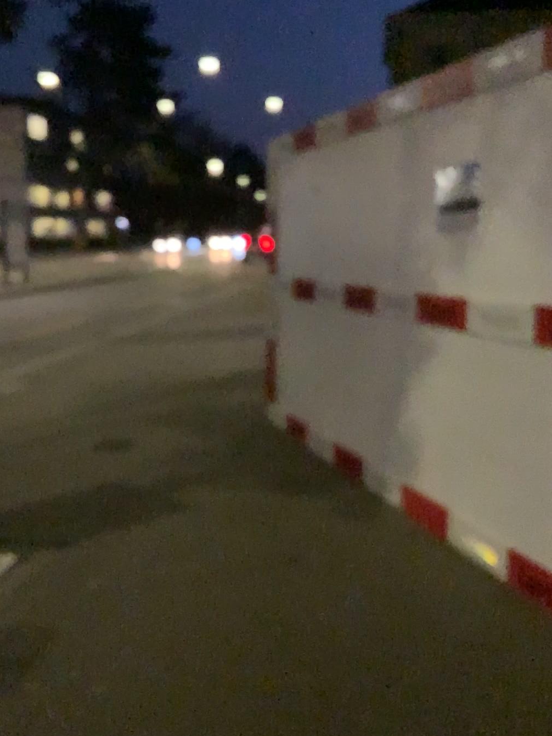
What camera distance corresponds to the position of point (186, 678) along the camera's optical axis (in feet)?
9.37

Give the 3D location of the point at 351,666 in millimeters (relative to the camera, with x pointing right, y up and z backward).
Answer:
(241, -957, -2932)

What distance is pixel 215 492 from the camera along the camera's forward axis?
16.1 feet

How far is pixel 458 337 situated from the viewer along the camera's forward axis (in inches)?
157

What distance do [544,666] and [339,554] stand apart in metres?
1.20

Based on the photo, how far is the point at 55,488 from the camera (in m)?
4.95

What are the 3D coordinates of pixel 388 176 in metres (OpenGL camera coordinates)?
(0.58, 0.98, -4.59)

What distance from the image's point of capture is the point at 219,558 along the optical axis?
12.8 ft

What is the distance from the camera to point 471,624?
323 centimetres

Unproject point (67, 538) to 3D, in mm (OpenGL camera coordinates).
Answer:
(-972, -794, -4165)

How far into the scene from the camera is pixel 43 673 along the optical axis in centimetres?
287

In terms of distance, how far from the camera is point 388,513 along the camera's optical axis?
462 cm

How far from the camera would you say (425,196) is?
4.22 m
